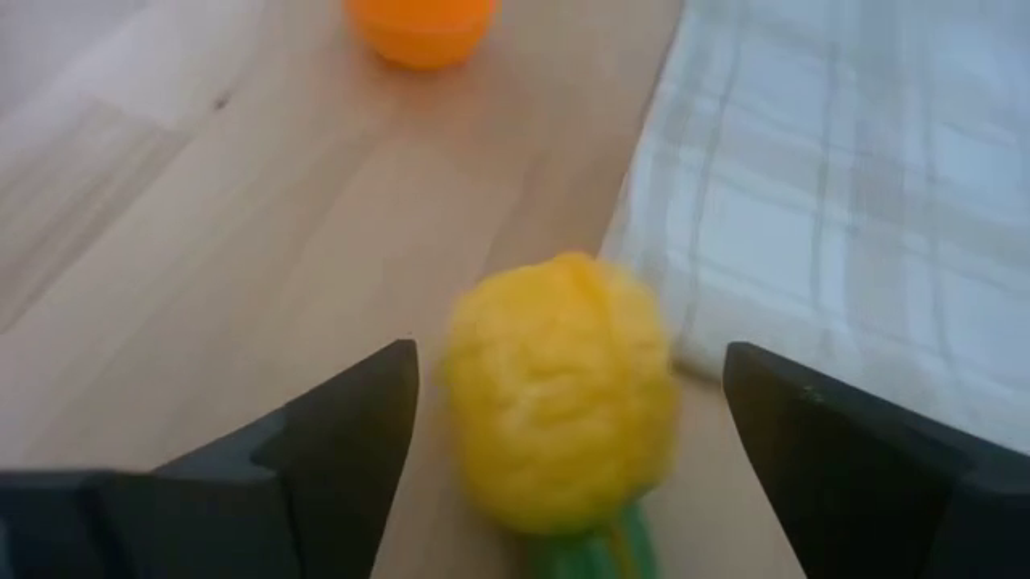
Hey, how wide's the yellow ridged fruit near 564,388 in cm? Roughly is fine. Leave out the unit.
4
